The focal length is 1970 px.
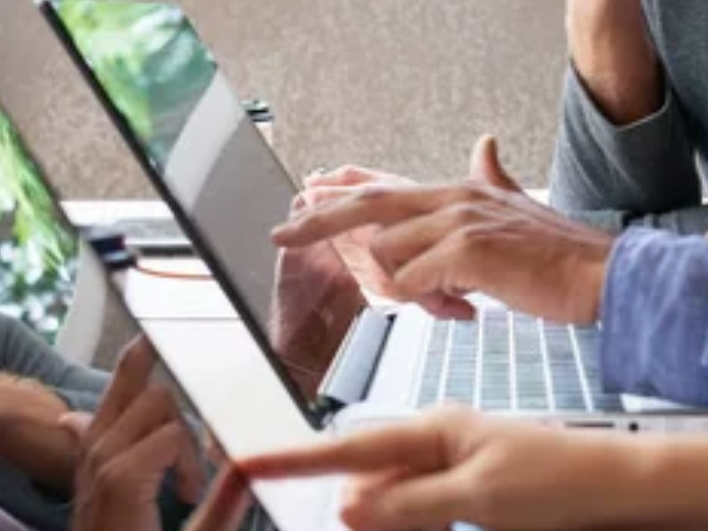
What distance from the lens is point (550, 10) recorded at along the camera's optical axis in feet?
10.0

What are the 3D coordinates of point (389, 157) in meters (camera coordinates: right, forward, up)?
(0.06, 3.12, 0.17)

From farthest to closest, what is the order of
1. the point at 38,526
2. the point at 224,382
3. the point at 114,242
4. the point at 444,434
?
the point at 224,382 > the point at 114,242 > the point at 444,434 > the point at 38,526

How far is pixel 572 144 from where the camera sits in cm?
189

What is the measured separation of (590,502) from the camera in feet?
2.50

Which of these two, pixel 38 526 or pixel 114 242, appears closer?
pixel 38 526

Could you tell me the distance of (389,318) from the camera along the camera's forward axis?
4.81 ft

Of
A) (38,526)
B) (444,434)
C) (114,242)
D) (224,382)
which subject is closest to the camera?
(38,526)

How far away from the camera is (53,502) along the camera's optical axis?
687 mm

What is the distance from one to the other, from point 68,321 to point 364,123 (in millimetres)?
2319

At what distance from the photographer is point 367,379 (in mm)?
1210

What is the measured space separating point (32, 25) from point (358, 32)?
514 millimetres

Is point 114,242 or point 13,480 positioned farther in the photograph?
point 114,242

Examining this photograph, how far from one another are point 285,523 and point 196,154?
17.5 inches

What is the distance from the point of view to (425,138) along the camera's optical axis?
3.11 metres

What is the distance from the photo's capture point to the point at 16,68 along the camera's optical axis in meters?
3.13

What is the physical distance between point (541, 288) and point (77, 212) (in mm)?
1222

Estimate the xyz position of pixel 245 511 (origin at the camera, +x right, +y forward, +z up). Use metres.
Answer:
(-0.04, 0.75, -0.09)

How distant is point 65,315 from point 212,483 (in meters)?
0.11

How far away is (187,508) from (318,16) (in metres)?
2.40

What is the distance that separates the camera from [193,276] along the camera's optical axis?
71.9 inches

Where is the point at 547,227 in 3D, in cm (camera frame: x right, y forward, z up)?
(11, 114, 2)

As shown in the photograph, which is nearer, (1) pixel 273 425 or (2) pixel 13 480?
(2) pixel 13 480
